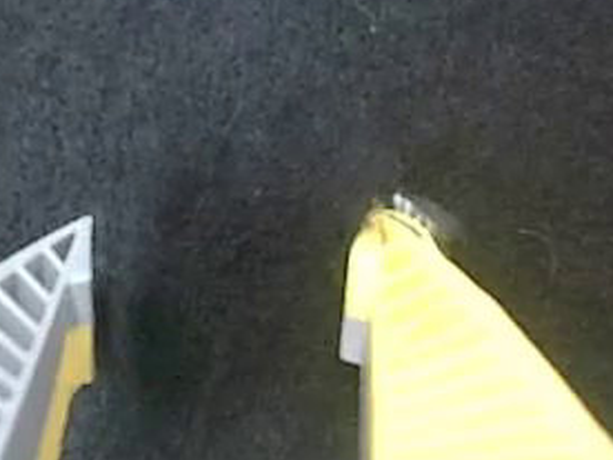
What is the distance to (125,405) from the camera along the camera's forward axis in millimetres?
142

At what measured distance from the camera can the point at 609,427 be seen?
150 millimetres

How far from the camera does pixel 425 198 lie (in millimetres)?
142

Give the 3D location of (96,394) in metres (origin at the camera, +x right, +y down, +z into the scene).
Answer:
(-0.029, 0.023, 0.141)

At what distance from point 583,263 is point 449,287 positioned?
1.55 inches

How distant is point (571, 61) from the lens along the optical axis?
0.142m

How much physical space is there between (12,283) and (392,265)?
4.3 centimetres

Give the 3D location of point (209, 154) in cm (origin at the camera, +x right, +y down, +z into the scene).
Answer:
(-1.3, -1.0, 13.8)

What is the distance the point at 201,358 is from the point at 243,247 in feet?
0.054

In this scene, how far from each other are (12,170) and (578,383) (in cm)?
8.3

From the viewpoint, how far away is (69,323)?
0.115m

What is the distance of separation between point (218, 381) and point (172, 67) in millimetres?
44

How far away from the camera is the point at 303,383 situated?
0.473 ft

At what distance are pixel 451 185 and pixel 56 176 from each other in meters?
0.054

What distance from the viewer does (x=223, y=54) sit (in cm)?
13.6

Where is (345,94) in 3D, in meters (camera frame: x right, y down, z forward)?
(0.005, -0.018, 0.139)

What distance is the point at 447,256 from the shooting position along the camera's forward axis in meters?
0.143

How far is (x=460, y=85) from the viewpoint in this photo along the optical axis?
0.141m
